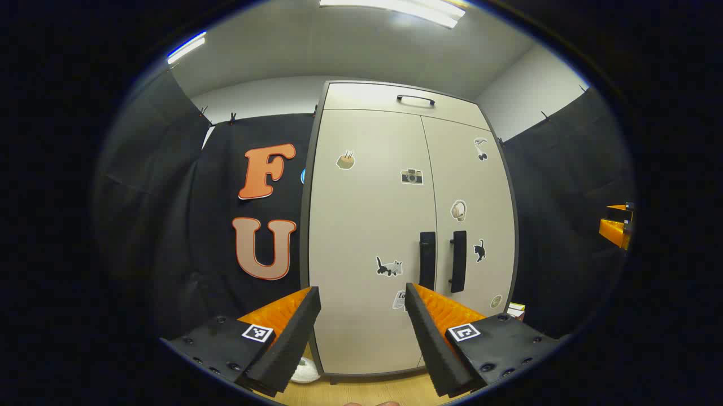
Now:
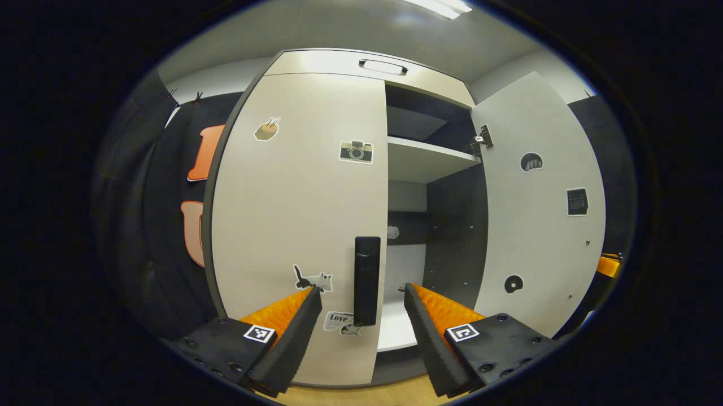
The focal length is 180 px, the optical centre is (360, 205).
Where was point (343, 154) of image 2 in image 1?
[404, 179]
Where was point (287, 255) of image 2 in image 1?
[372, 250]
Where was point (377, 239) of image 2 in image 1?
[434, 234]
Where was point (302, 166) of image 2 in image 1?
[378, 187]
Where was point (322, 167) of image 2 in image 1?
[392, 188]
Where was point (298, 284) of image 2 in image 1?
[378, 271]
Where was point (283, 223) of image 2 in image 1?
[369, 227]
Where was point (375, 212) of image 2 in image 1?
[429, 217]
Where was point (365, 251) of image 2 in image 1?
[426, 241]
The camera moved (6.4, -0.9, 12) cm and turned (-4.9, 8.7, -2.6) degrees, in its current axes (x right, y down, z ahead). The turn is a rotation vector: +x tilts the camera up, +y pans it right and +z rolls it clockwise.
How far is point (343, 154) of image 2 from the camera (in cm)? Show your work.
In image 1: (404, 179)
Lens distortion: too large to triangulate
Estimated depth ≈ 24.8 cm
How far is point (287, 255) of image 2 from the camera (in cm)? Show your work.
In image 1: (372, 250)
Lens distortion: too large to triangulate
Estimated depth ≈ 21.6 cm
